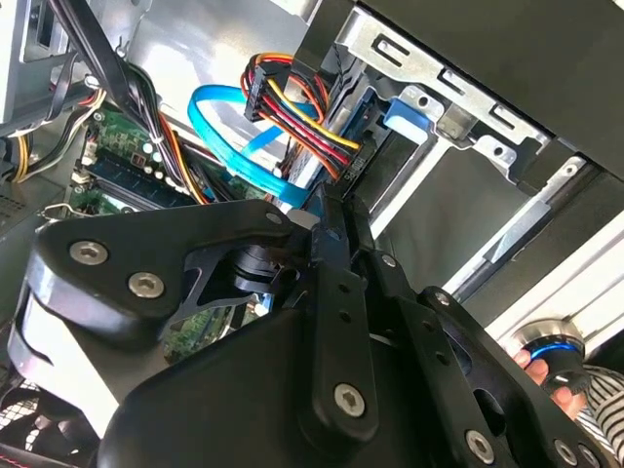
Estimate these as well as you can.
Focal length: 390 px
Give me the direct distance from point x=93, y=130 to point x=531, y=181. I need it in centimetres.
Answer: Estimated: 30.1 centimetres.
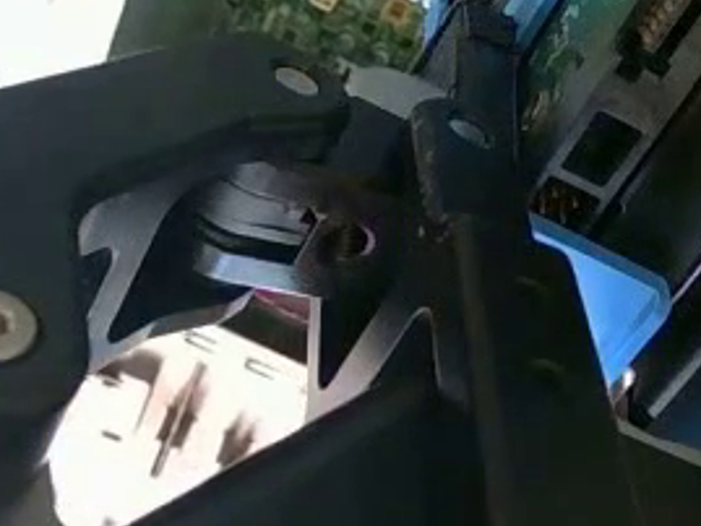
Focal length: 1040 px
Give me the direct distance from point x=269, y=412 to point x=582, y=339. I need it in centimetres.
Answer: Estimated: 53.2 centimetres.
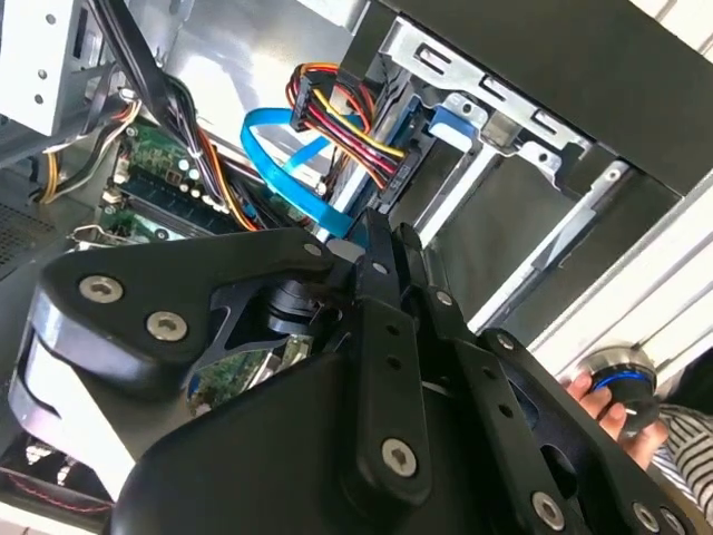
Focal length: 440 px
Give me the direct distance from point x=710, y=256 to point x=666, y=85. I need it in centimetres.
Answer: Estimated: 29.6 centimetres.
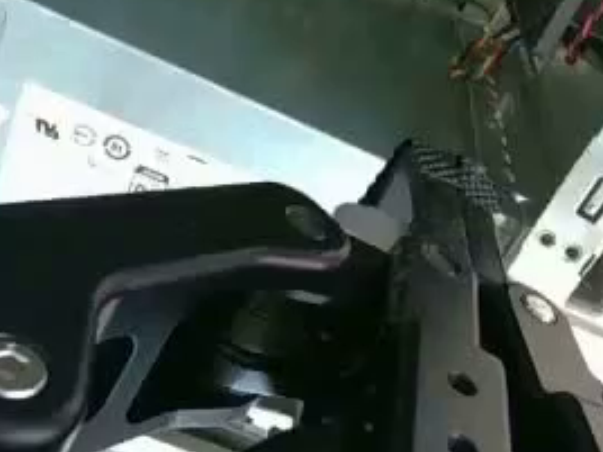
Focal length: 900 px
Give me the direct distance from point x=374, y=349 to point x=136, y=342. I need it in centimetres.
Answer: Estimated: 2.9 centimetres.
